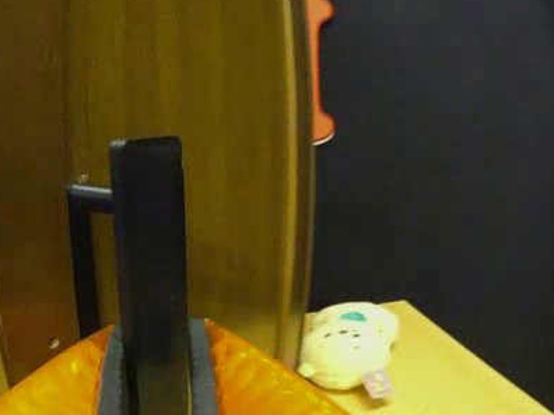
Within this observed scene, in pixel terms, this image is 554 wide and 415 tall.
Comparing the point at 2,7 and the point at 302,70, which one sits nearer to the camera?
the point at 2,7

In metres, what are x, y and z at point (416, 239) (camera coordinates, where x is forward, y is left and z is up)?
(0.975, -0.314, -0.089)

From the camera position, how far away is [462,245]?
0.988 m

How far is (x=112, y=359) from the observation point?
12.0 cm

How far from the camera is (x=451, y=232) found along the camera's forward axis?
97.9 cm

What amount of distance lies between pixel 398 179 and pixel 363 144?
0.382ft

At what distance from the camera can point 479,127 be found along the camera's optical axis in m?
0.929

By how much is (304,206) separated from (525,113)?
2.669 ft

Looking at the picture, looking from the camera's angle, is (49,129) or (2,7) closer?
(2,7)

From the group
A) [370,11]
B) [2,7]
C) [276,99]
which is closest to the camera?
[2,7]

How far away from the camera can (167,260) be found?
0.438 ft

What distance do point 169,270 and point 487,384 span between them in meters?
0.693

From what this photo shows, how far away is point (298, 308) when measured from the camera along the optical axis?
0.430 m

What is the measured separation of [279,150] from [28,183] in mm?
237

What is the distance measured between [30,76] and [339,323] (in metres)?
0.690

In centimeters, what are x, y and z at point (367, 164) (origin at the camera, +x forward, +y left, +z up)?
(91.8, -18.9, 9.5)

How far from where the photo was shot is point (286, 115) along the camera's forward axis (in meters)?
0.368

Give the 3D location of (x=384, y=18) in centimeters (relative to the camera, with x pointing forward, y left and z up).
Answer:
(84.8, -24.6, 42.5)

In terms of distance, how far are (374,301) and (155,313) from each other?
93.5cm

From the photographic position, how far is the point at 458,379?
652 mm

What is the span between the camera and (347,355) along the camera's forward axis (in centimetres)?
64.8

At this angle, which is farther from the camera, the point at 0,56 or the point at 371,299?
the point at 371,299

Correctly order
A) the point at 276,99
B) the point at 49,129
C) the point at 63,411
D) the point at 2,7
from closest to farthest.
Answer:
the point at 63,411 → the point at 2,7 → the point at 49,129 → the point at 276,99
